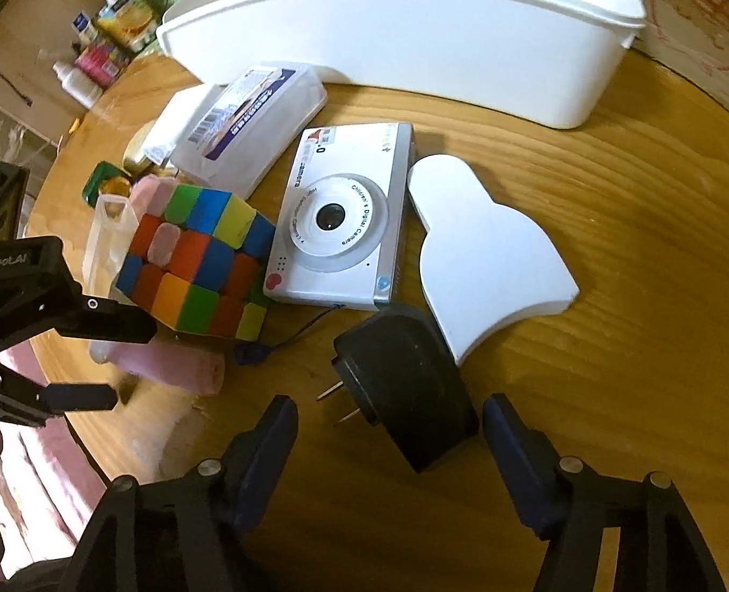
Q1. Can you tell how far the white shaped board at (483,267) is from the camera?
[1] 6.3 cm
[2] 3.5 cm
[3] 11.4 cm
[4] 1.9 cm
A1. 3

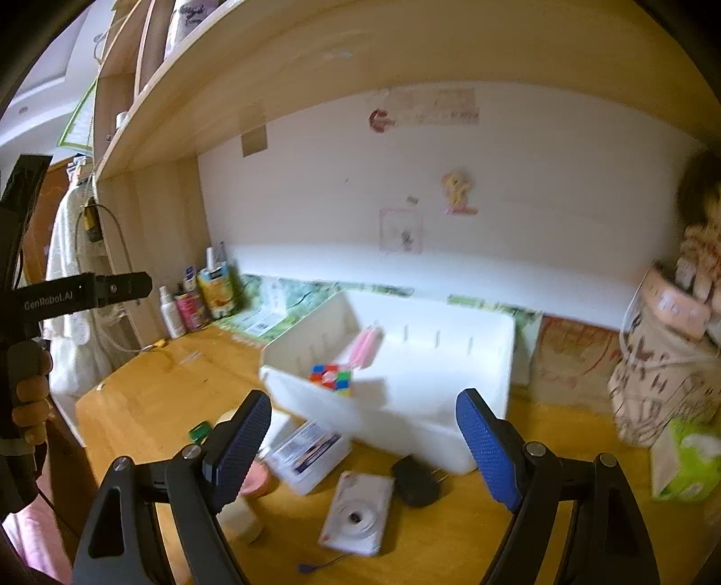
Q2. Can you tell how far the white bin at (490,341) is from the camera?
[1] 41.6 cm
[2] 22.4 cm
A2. 1

